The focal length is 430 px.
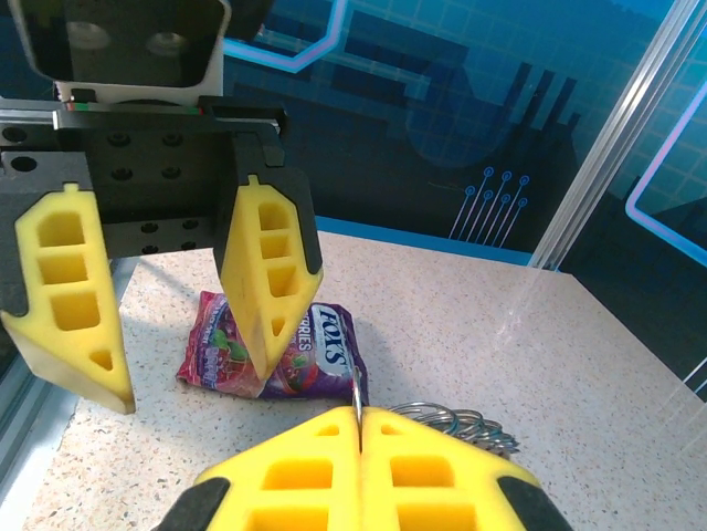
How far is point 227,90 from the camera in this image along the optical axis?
597 mm

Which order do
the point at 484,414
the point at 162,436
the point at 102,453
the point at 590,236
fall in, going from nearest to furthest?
the point at 102,453, the point at 162,436, the point at 484,414, the point at 590,236

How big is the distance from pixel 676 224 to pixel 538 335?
0.280 meters

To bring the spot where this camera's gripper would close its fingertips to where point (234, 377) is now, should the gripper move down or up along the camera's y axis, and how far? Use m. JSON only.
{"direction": "down", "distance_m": 0.054}

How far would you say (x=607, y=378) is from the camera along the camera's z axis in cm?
53.6

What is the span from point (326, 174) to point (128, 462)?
1.648ft

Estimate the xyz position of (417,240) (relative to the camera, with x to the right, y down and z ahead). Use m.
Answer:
(0.108, -0.051, 0.759)

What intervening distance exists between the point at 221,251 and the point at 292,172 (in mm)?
49

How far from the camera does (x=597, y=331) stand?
63.5 cm

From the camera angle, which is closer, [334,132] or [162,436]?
[162,436]

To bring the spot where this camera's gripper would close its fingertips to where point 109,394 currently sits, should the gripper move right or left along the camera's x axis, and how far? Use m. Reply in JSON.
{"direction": "left", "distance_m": 0.066}

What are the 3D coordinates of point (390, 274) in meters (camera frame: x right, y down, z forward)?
(0.049, 0.007, 0.605)

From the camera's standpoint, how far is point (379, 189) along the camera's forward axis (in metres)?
0.720

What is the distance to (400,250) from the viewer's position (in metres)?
0.680

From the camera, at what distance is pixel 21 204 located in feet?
0.383

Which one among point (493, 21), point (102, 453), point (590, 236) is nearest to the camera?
point (102, 453)

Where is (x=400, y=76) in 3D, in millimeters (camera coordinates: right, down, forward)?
(66, -280, 625)

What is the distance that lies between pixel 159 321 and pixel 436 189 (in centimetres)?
50.0

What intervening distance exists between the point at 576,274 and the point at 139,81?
0.815 m

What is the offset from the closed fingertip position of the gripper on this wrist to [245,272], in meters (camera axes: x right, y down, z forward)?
(-0.040, -0.034, 0.058)

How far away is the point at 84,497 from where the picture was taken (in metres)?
0.261

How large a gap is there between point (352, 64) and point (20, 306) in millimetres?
585

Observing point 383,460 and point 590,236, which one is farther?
point 590,236

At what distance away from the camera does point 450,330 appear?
20.89 inches

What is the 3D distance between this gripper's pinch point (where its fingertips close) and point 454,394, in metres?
0.366

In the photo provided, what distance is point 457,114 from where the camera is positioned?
0.671 m

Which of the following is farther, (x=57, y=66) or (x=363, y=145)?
(x=363, y=145)
